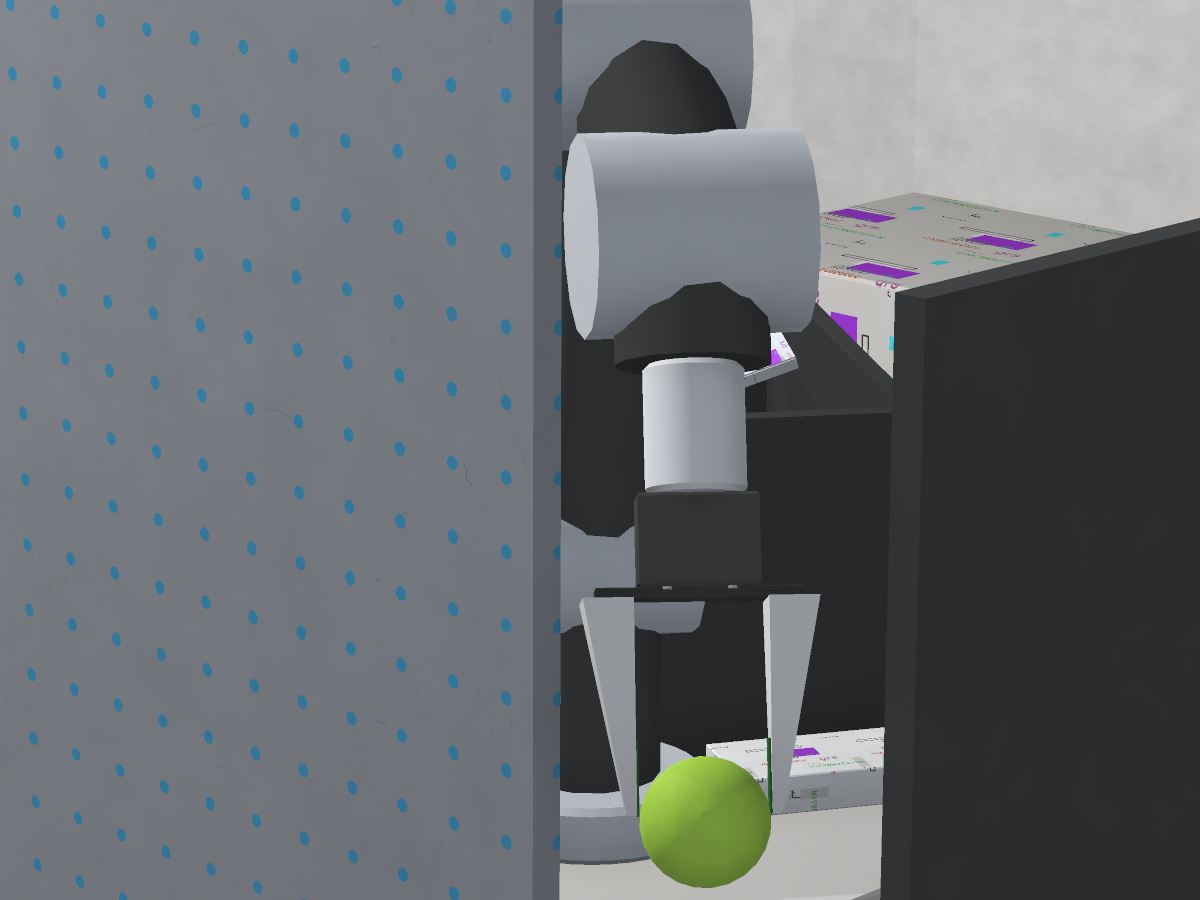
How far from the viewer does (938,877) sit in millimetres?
2196

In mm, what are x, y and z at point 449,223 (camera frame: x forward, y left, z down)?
(2130, 76, -115)

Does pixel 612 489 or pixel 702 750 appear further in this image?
pixel 702 750

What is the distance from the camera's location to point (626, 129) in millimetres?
2204

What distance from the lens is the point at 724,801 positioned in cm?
213.0

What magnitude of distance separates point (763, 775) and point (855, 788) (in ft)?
0.193

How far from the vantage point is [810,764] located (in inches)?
100.27

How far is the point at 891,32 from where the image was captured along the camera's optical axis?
17.940 feet

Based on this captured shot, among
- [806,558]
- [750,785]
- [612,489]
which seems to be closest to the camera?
[750,785]

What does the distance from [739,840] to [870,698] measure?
0.518 meters

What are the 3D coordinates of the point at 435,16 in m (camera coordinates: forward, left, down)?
(2.109, 0.083, -0.218)

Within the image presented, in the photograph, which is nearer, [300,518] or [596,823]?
[300,518]

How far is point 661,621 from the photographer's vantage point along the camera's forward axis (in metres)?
2.446

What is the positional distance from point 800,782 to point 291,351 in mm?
482

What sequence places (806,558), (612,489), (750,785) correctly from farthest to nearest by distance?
(806,558) → (612,489) → (750,785)

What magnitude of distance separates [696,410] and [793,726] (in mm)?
170

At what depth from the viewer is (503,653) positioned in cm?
216.2

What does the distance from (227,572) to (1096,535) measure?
47.5 centimetres

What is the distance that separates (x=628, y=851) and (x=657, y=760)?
0.232 ft

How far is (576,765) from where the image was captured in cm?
246.0

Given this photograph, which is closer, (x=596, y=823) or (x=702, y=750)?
(x=596, y=823)

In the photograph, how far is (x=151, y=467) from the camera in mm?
2337

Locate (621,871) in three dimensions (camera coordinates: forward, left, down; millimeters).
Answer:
(2438, -13, 245)
